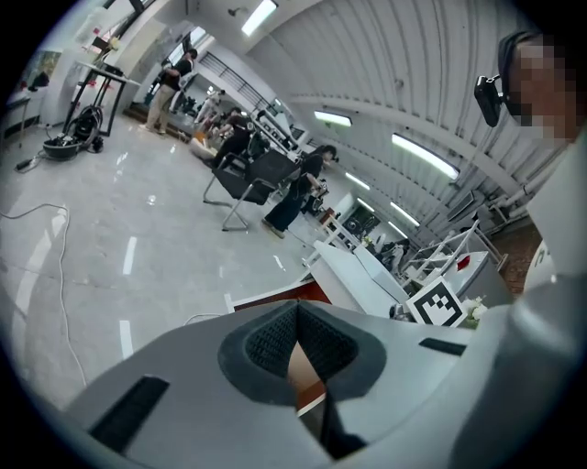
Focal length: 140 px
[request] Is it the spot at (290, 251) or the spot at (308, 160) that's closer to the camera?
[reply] the spot at (308, 160)
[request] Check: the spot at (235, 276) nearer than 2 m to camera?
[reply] yep
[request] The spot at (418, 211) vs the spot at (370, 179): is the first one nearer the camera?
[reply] yep
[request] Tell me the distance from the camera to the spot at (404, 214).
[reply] about 3.79 m
